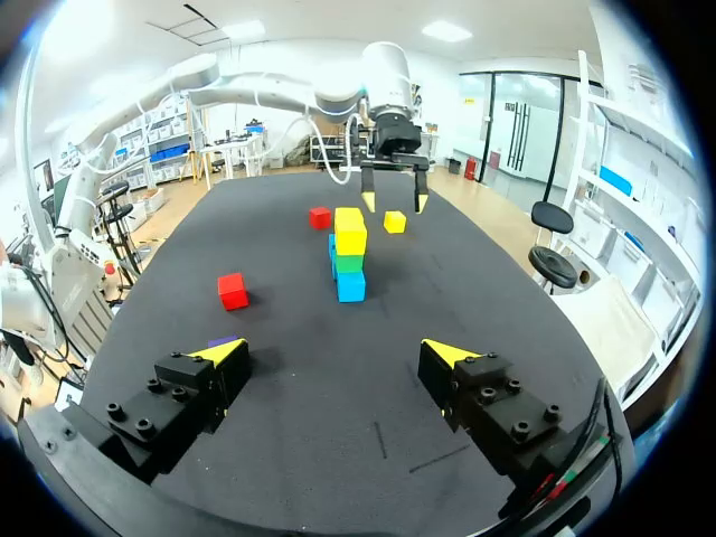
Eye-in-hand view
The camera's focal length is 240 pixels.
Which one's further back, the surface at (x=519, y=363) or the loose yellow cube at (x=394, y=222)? the loose yellow cube at (x=394, y=222)
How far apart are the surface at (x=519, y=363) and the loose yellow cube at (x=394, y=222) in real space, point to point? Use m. 0.309m
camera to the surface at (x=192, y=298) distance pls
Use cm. 26.9cm
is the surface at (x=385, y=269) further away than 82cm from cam nope
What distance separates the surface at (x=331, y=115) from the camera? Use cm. 45.2cm
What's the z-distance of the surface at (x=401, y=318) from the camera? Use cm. 26.2cm
